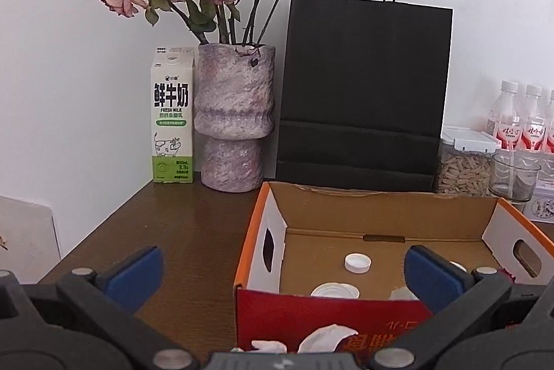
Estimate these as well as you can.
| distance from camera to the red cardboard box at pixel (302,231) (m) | 0.492 |
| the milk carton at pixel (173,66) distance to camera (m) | 0.594 |
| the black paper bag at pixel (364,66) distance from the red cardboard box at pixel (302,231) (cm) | 25.9 |
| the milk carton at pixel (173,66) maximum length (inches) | 9.1 |
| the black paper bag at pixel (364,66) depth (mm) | 550 |
